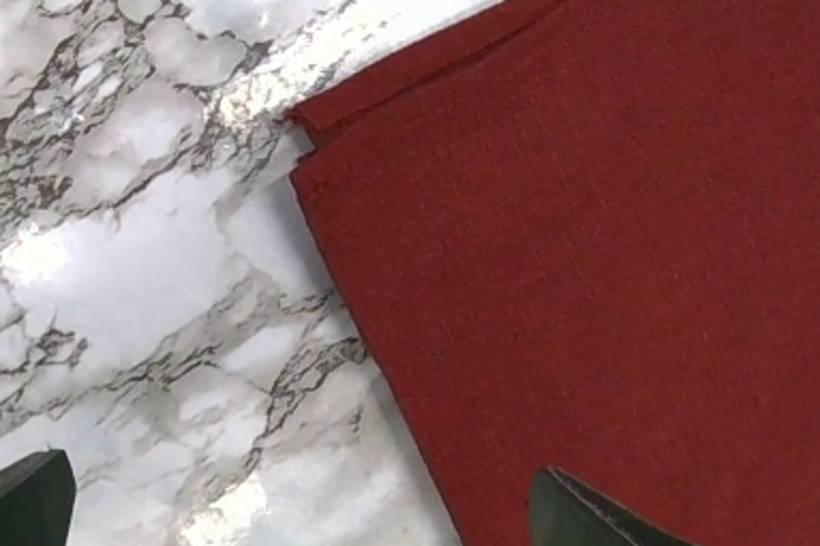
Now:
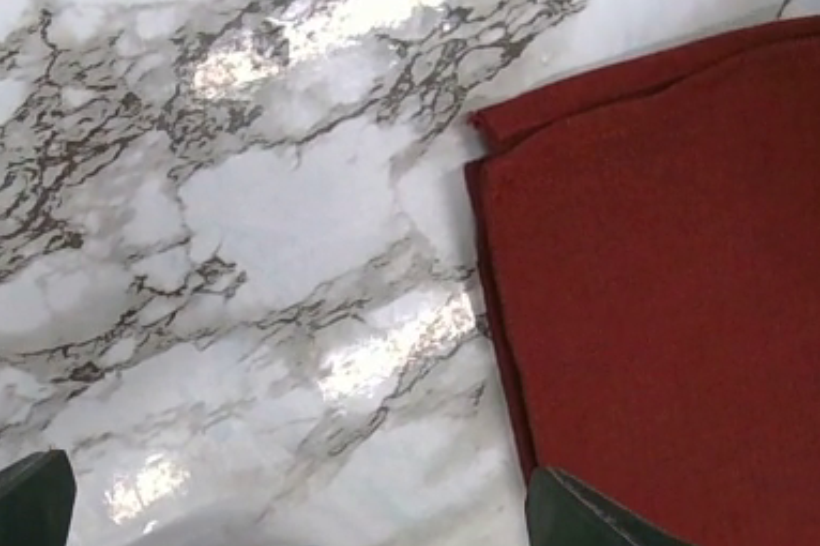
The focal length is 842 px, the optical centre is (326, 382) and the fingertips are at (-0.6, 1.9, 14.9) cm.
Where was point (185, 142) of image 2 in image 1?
[0, 225]
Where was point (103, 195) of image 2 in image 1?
out of view
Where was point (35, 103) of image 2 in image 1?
out of view
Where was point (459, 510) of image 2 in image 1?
[359, 538]
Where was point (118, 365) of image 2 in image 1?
out of view
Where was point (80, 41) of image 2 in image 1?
out of view
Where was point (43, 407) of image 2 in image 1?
out of view
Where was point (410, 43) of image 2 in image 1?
[212, 88]
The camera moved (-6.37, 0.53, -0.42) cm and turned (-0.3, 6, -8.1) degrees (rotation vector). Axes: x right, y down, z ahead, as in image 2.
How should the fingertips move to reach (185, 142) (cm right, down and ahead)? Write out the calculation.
In image 1: (0, 225)
Lens distortion: small
Corrected for the turn = (0, 225) rotated by (0.3, -6, 8.1) degrees = (-79, 160)
Disparity in x = -79 − 185 = -264 px
Pixels from centre = -79 − 326 = -405 px
Depth = (focal length × move right − pixels from centre × move ahead) ÷ disparity = (842 × (-6.37) − (-405) × (-0.42)) ÷ (-264) = (-5363.54 − 170.1) ÷ (-264) = -5533.64 ÷ (-264) = 21.0 cm
Right of the camera = (x − centre x) × depth ÷ focal length = (185 − 326) × 21.0 ÷ 842 = -3.5 cm
Down from the camera = (y − centre y) × depth ÷ focal length = (142 − 382) × 21.0 ÷ 842 = -6.0 cm
Offset = (right, down, depth) − fingertips = (-3.5, -6.0, 21.0) − (-0.6, 1.9, 14.9) = (-2.9, -7.9, 6.1) cm
Between the fingers? no
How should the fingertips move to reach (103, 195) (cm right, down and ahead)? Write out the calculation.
In image 1: out of view, so can't triangulate
Depth by eye ≈ 20.4 cm
Right of the camera = (x − centre x) × depth ÷ focal length = (103 − 326) × 20.4 ÷ 842 = -5.4 cm
Down from the camera = (y − centre y) × depth ÷ focal length = (195 − 382) × 20.4 ÷ 842 = -4.5 cm
Offset = (right, down, depth) − fingertips = (-5.4, -4.5, 20.4) − (-0.6, 1.9, 14.9) = (-4.8, -6.4, 5.5) cm
Between the fingers? no
